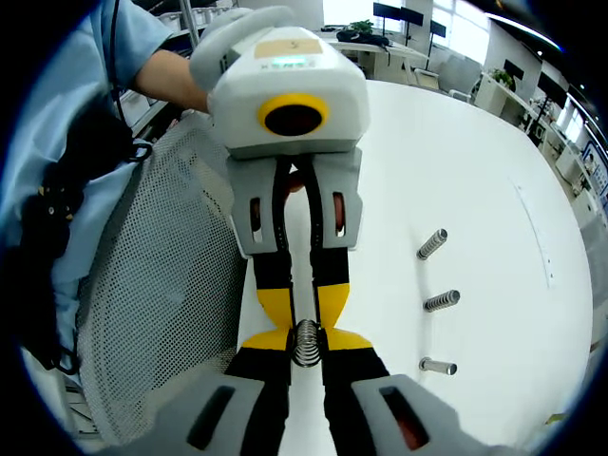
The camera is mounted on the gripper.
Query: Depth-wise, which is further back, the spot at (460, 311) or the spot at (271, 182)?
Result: the spot at (460, 311)
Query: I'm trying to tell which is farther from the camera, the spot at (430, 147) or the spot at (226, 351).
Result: the spot at (430, 147)
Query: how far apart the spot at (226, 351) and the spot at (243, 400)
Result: 8.6 in
